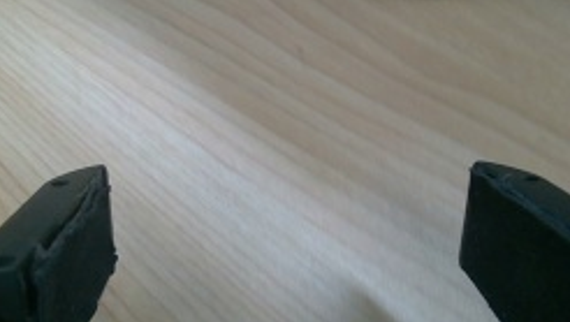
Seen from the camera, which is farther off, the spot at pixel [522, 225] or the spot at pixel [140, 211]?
the spot at pixel [140, 211]
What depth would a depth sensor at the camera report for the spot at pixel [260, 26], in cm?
16.4 cm
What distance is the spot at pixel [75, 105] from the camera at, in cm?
13.8 cm
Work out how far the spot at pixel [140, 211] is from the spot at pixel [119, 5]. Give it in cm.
7.3 cm
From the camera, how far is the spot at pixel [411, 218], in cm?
13.8 cm
